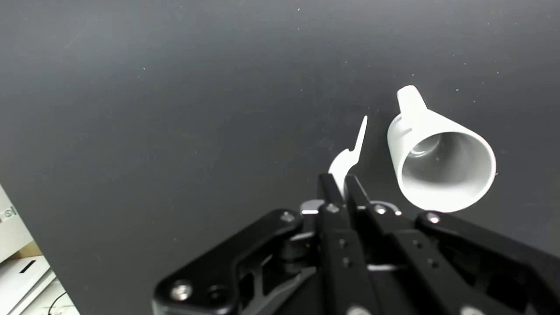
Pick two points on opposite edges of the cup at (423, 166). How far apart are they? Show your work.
True size ≈ 8.0 cm
Edge pixels: (403, 194), (456, 123)
Size in pixels = √((456 − 403)² + (194 − 123)²) = 89 px
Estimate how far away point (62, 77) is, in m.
0.469
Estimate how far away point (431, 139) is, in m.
0.411
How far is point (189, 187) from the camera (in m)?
0.506
